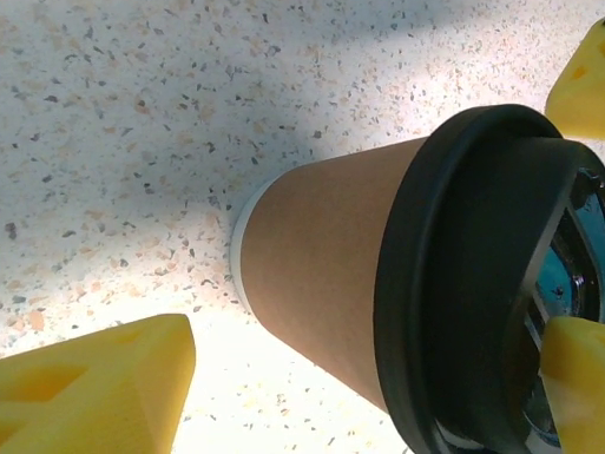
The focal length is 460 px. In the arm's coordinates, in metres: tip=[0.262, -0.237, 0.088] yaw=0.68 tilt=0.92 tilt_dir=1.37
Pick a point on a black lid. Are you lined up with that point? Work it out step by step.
Black lid: pixel (484, 203)
Going straight down, the gripper lands at: (365, 338)
Gap right in the image ≈ 0.013 m
Gap up in the image ≈ 0.027 m
Image right, in the arm's axes = (cos(yaw), sin(yaw)) = (cos(0.68), sin(0.68)) = (0.778, 0.629)
Image up, in the arm's axes = (-sin(yaw), cos(yaw)) = (-0.629, 0.778)
Move = gap right × image right + gap up × image up = 0.013 × (0.778, 0.629) + 0.027 × (-0.629, 0.778) = (-0.007, 0.029) m
Goal = tip + move = (0.262, -0.237) + (-0.007, 0.029) = (0.255, -0.208) m
Length of the move = √((-0.007)² + 0.029²) = 0.030 m
Lined up (within 0.02 m)? 0.030 ≥ 0.02, so no
